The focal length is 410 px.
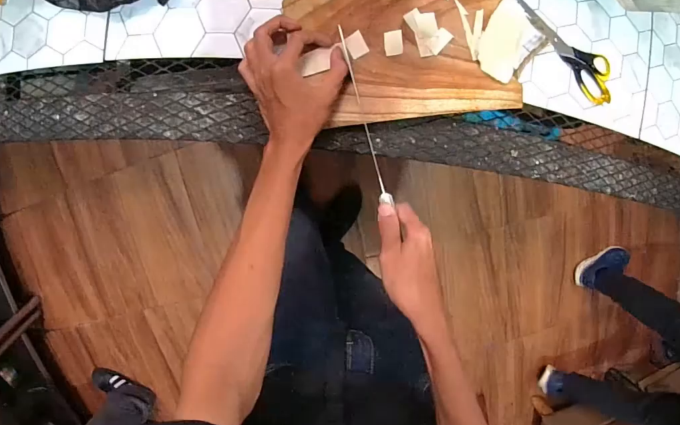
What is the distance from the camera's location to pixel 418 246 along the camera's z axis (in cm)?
39.9

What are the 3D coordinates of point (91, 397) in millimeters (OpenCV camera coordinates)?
(-1109, 790, 1428)

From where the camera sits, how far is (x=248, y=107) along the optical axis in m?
0.463

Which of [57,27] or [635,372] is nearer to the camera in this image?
[57,27]

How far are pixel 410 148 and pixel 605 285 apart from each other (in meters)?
1.408

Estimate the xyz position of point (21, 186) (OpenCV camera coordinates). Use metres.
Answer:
(-1.164, -0.130, 1.164)

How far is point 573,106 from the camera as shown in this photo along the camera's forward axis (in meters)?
0.477

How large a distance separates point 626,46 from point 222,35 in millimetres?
550

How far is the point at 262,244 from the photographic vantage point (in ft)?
1.172

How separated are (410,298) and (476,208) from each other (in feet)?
3.369

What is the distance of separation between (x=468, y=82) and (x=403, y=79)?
0.076 m

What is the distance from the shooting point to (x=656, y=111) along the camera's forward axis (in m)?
0.477

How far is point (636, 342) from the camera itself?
148.5 cm

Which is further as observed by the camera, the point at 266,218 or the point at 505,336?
the point at 505,336

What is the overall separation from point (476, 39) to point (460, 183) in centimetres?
90.0

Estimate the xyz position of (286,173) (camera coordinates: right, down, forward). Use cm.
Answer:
(-5.3, -3.9, 40.0)

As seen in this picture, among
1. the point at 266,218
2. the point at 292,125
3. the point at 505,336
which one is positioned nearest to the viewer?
the point at 266,218

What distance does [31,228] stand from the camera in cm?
120.7

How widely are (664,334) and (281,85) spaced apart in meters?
2.080

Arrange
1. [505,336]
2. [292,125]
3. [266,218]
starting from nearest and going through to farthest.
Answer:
[266,218], [292,125], [505,336]

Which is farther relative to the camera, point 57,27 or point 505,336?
point 505,336

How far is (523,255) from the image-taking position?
1.389 meters

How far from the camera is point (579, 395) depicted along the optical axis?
1396 millimetres
